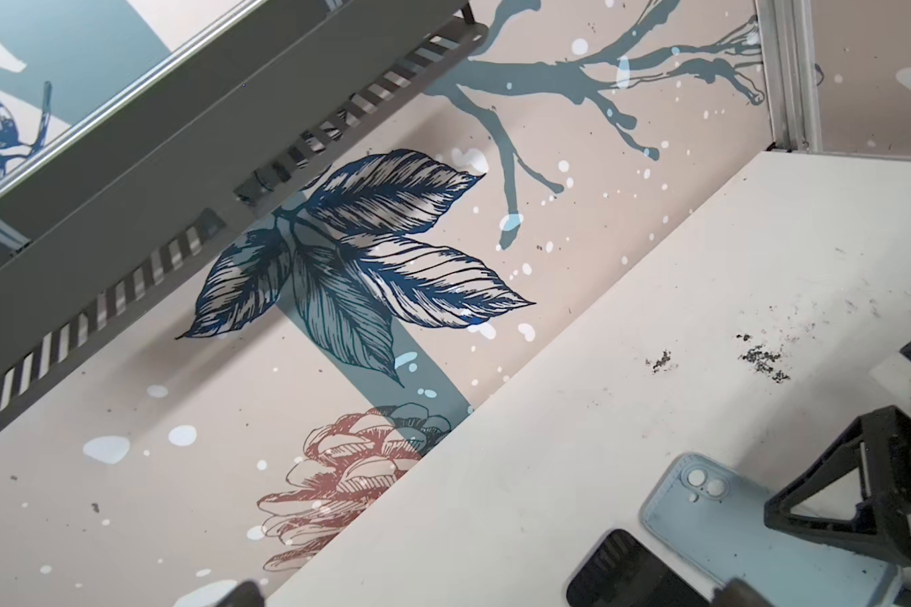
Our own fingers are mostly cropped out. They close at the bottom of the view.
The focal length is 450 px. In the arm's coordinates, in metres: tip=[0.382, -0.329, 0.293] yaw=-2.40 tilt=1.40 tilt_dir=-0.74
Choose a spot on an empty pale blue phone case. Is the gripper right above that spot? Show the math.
Empty pale blue phone case: at (772, 557)
Where the gripper would land: below the image
Gap right in the image ≈ 0.080 m
Gap up in the image ≈ 0.119 m
Image right, in the arm's axes = (cos(yaw), sin(yaw)) = (cos(-2.40), sin(-2.40)) = (-0.737, -0.675)
Image up, in the arm's axes = (-sin(yaw), cos(yaw)) = (0.675, -0.737)
Move = gap right · image right + gap up · image up = 0.080 · (-0.737, -0.675) + 0.119 · (0.675, -0.737) = (0.021, -0.142) m
New position = tip + move = (0.382, -0.329) + (0.021, -0.142) = (0.403, -0.471) m
Distance to move = √(0.021² + (-0.142)²) = 0.144 m
Lined up (within 0.02 m)? 0.144 ≥ 0.02, so no
